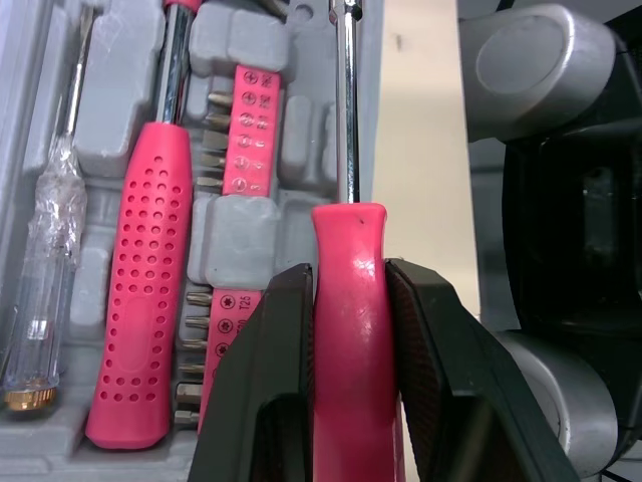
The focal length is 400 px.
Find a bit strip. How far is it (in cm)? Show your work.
Pixel: (244, 140)
Endpoints: (246, 195), (260, 70)
Apparent span = √((260 - 246)² + (195 - 70)²) = 126 px
True span ≈ 4.5 cm
Depth = focal length · true span / apparent span = 400 · 4.5 / 126 = 14.3 cm
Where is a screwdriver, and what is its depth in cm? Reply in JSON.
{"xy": [347, 242], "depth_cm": 8.7}
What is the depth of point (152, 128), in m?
0.130
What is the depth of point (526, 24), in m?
0.259
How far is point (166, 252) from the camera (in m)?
0.126
